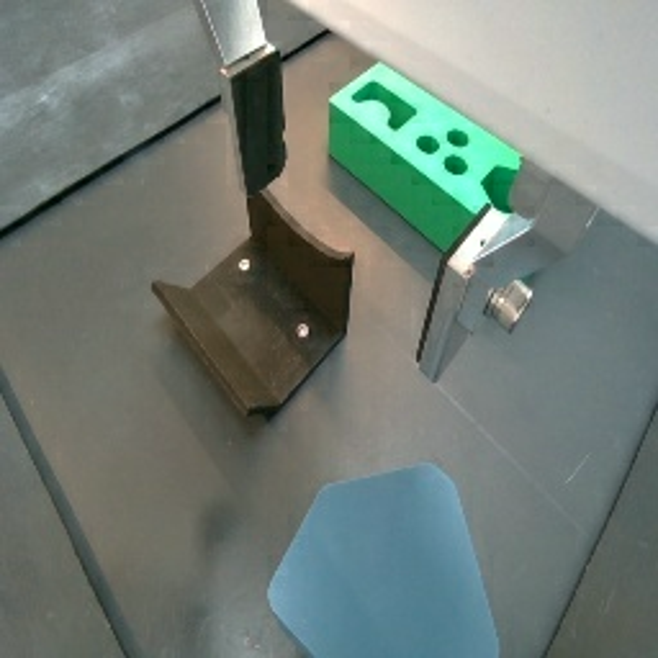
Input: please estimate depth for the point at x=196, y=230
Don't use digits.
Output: Thirty-nine centimetres.
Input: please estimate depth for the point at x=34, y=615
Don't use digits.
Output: Twenty-two centimetres.
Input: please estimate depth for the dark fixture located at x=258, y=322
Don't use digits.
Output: Thirty-four centimetres.
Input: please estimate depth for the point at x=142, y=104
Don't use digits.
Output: Forty-four centimetres.
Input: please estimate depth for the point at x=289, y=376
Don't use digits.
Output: Thirty-two centimetres.
